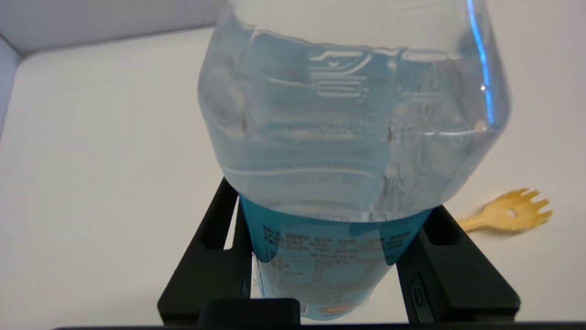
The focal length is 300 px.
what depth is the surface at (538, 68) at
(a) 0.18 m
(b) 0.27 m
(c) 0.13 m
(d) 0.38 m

(d) 0.38 m

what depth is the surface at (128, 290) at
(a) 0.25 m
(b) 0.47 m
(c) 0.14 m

(a) 0.25 m

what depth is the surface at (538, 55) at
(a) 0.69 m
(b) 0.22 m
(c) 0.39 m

(c) 0.39 m

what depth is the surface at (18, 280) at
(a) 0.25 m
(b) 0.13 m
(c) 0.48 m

(a) 0.25 m

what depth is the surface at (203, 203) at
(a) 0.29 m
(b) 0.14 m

(a) 0.29 m

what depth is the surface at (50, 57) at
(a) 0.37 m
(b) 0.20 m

(a) 0.37 m

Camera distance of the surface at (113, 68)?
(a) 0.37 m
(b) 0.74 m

(a) 0.37 m

